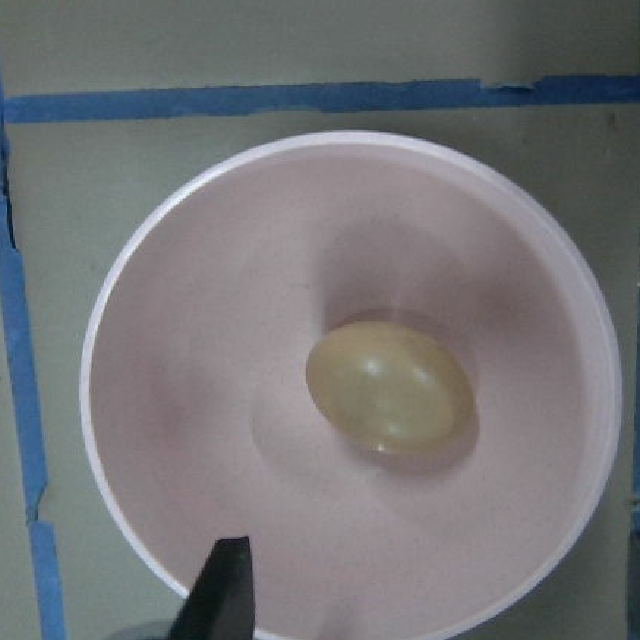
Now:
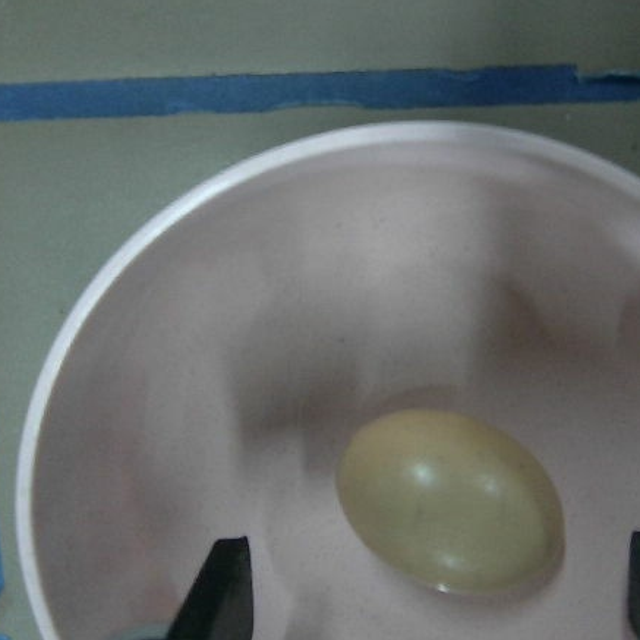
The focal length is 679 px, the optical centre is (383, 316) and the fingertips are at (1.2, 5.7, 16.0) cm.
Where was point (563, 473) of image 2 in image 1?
[473, 369]
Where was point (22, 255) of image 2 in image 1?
[63, 224]
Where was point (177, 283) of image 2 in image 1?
[186, 243]
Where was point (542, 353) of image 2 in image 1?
[455, 289]
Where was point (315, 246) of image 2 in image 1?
[285, 215]
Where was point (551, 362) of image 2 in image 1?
[462, 295]
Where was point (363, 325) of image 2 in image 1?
[323, 274]
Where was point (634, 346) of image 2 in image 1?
[516, 286]
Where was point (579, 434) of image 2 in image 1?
[484, 346]
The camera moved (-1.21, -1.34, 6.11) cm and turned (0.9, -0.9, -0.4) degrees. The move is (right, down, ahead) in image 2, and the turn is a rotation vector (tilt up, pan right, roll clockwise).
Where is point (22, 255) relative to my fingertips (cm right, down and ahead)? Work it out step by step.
In image 1: (63, 224)
Lens distortion: small
With the camera's turn undone = (63, 224) rotated by (-0.9, 0.9, 0.4) degrees = (77, 233)
Parallax in x = 77 - 22 = 55 px
Pixels from centre = 77 - 383 = -306 px
Depth = (focal length * move right - pixels from centre * move ahead) / parallax = (679 * (-1.21) - (-306) * 6.11) / 55 = (-821.59 - (-1869.66)) / 55 = 1048.07 / 55 = 19.1 cm
Right of the camera = (x - centre x) * depth / focal length = (22 - 383) * 19.1 / 679 = -10.2 cm
Down from the camera = (y - centre y) * depth / focal length = (255 - 316) * 19.1 / 679 = -1.7 cm
Offset = (right, down, depth) - fingertips = (-10.2, -1.7, 19.1) - (1.2, 5.7, 16.0) = (-11.4, -7.4, 3.1) cm
Between the fingers? no
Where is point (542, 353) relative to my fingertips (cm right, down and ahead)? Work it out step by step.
In image 1: (455, 289)
Lens distortion: small
With the camera's turn undone = (455, 289) rotated by (-0.9, 0.9, 0.4) degrees = (466, 300)
Parallax in x = 466 - 542 = -76 px
Pixels from centre = 466 - 383 = 83 px
Depth = (focal length * move right - pixels from centre * move ahead) / parallax = (679 * (-1.21) - 83 * 6.11) / (-76) = (-821.59 - 507.13) / (-76) = -1328.72 / (-76) = 17.5 cm
Right of the camera = (x - centre x) * depth / focal length = (542 - 383) * 17.5 / 679 = 4.1 cm
Down from the camera = (y - centre y) * depth / focal length = (353 - 316) * 17.5 / 679 = 1.0 cm
Offset = (right, down, depth) - fingertips = (4.1, 1.0, 17.5) - (1.2, 5.7, 16.0) = (2.9, -4.7, 1.5) cm
Between the fingers? no
